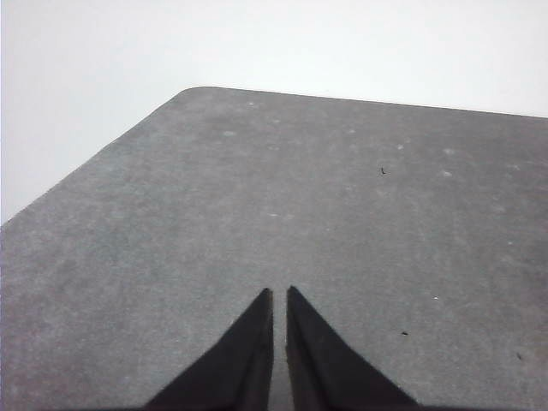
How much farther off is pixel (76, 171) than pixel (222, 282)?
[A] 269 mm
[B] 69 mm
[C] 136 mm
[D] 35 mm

C

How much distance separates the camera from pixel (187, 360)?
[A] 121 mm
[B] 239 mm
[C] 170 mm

B

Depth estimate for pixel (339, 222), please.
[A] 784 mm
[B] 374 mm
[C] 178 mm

B

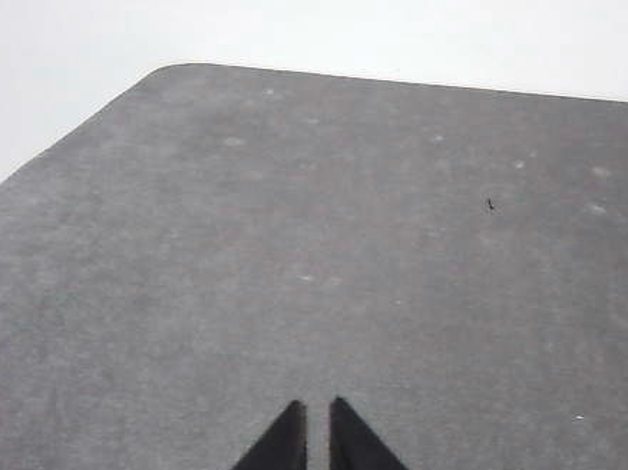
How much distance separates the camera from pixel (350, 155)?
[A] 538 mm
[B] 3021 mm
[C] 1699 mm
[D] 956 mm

A

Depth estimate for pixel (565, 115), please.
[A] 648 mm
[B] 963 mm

A

